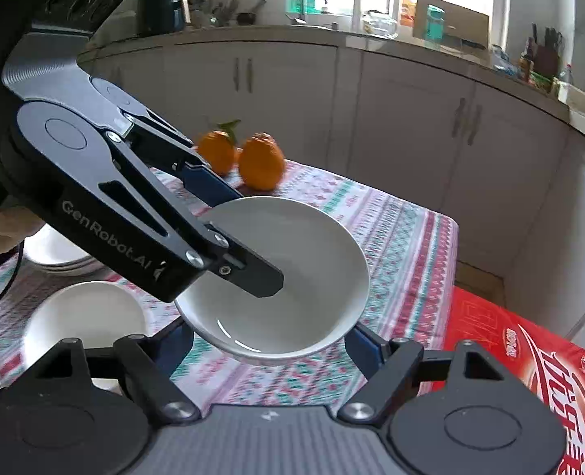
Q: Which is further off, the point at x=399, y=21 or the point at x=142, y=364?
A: the point at x=399, y=21
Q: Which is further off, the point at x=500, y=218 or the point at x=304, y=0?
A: the point at x=304, y=0
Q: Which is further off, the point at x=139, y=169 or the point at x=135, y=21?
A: the point at x=135, y=21
